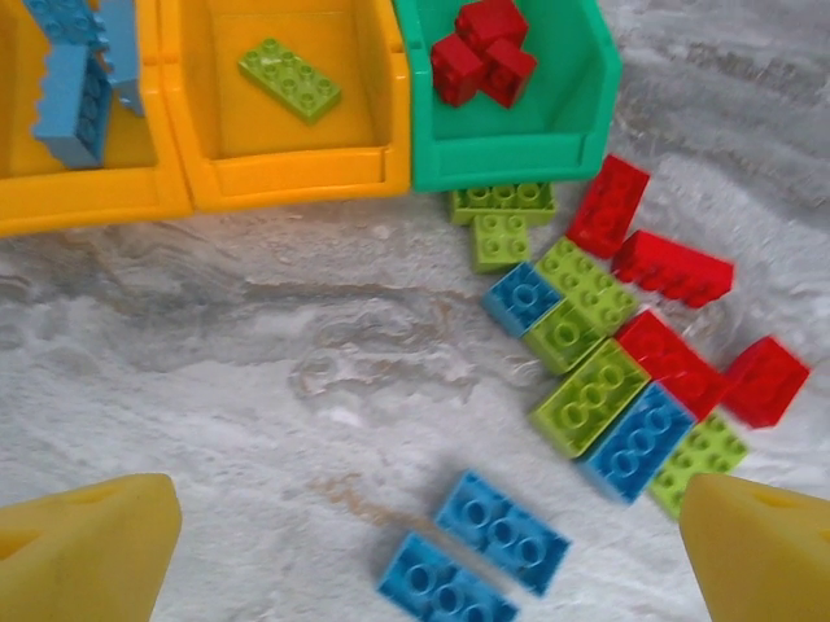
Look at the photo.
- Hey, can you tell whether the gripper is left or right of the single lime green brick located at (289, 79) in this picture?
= right
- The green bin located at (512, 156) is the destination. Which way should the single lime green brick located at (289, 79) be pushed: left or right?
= right
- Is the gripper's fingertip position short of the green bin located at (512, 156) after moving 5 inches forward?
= yes
